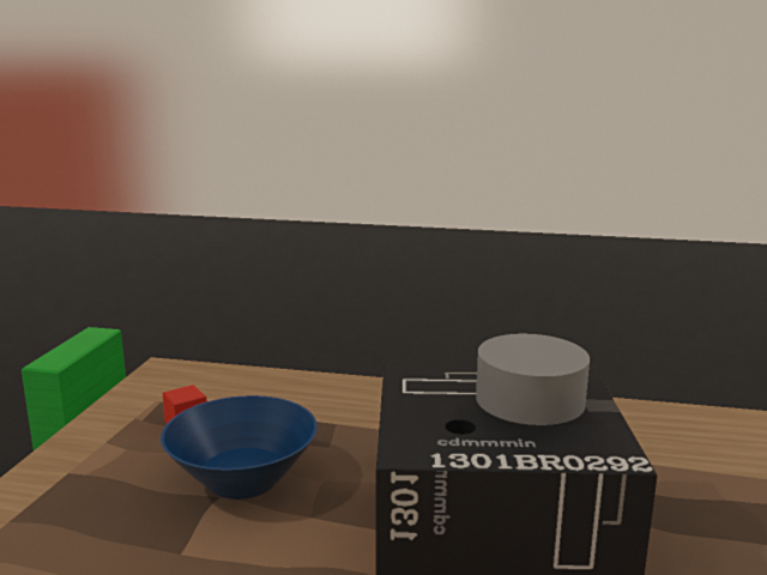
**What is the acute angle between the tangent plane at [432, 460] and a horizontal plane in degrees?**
0 degrees

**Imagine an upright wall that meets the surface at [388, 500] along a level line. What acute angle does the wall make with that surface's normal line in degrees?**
90 degrees

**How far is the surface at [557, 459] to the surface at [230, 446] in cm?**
21.7 cm

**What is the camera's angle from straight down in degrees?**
72 degrees

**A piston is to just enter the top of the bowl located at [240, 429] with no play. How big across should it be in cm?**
8.3 cm

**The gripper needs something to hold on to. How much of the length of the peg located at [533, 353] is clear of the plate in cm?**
2.4 cm

